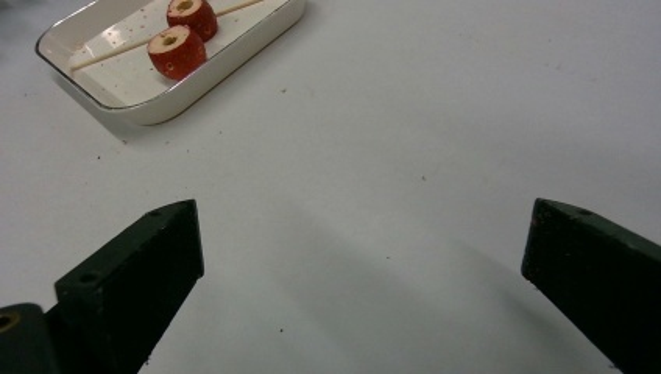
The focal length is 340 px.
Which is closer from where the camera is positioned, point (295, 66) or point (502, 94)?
point (502, 94)

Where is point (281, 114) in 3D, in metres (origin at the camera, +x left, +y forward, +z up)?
(0.025, 0.172, 0.037)

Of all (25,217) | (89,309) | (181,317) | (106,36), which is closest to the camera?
(89,309)

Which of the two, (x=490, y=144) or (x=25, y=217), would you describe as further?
(x=25, y=217)

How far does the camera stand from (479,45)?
175 millimetres

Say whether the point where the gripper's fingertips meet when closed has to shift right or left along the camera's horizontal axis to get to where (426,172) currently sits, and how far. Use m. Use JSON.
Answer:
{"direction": "right", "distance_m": 0.030}

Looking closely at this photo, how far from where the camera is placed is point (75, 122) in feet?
0.656

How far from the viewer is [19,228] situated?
16.0 centimetres

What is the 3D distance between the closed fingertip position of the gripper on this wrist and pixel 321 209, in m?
0.027

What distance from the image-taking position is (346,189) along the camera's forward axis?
5.50 inches

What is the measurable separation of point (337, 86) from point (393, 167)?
61 millimetres

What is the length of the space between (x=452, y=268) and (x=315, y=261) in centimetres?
4.8

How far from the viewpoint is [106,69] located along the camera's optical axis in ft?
0.729

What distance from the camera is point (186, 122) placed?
7.17 inches

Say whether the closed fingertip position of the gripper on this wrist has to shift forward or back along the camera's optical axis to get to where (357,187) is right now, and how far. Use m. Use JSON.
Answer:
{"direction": "forward", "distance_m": 0.027}

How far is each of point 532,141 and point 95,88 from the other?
24.6cm

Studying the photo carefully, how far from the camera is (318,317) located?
113mm

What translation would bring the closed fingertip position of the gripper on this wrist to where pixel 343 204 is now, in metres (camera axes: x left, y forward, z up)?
(0.003, 0.023, -0.001)

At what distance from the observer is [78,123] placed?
0.199m

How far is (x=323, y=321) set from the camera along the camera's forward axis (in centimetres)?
11.2

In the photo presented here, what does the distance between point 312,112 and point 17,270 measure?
0.484ft

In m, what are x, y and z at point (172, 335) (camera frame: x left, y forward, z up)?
(0.055, 0.118, -0.052)

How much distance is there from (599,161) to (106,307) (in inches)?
6.25

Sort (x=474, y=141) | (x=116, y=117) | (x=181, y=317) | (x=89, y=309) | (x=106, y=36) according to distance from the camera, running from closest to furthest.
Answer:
(x=89, y=309) → (x=181, y=317) → (x=474, y=141) → (x=116, y=117) → (x=106, y=36)

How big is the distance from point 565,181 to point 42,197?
236 millimetres

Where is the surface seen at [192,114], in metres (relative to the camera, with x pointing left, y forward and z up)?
(0.075, 0.185, 0.039)

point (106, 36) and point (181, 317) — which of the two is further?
point (106, 36)
